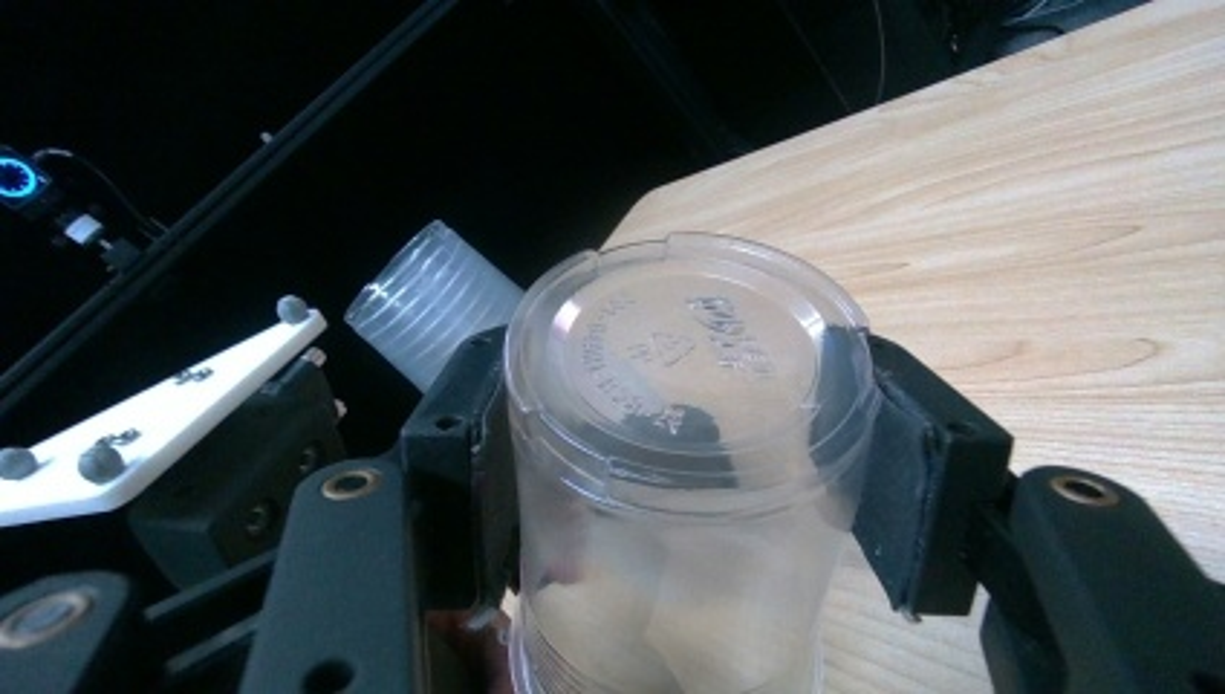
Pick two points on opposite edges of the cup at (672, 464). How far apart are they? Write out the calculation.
Actual span ≈ 4.8 cm
Opposite edges: (518, 464), (862, 464)
Span in pixels = 862 - 518 = 344 px
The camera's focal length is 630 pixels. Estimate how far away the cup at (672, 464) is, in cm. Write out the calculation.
Depth = focal length × actual span / span in pixels = 630 × 4.8 / 344 = 8.8 cm
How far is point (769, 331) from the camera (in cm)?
9.8
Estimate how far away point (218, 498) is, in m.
0.14
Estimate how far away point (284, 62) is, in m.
1.17
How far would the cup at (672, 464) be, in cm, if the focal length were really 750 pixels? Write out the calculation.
Depth = focal length × actual span / span in pixels = 750 × 4.8 / 344 = 10.5 cm
